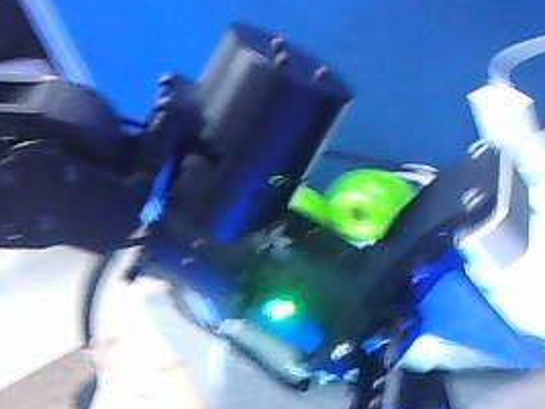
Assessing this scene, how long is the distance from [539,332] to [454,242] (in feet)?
0.829

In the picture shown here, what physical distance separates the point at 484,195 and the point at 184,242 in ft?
0.407

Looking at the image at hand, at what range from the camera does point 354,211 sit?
0.785 metres

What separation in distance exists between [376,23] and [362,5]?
0.069 ft

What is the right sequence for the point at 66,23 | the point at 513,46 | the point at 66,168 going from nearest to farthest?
the point at 66,168 → the point at 66,23 → the point at 513,46

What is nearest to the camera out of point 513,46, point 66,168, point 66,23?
point 66,168

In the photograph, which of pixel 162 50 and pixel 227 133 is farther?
pixel 162 50

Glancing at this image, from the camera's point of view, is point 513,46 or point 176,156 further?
point 513,46

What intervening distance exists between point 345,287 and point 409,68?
446 millimetres

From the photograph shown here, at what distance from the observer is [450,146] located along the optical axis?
84.7 centimetres

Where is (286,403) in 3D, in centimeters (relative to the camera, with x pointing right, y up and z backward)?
(1.1, -14.6, -69.2)

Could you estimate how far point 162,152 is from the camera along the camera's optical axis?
0.376m

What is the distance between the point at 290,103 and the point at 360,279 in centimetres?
8.4

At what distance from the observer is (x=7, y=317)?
3065 millimetres

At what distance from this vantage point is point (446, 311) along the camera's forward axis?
0.451 metres

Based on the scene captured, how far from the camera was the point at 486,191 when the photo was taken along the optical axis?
36.2 cm

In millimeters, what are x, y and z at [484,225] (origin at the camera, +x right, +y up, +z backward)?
(83, -9, -358)

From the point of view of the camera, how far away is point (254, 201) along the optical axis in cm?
38.3

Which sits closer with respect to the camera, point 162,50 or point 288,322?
point 288,322

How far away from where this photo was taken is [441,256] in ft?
1.293

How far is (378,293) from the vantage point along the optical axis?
0.392m

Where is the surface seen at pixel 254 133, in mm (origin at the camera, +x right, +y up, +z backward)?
(-7, 28, -370)
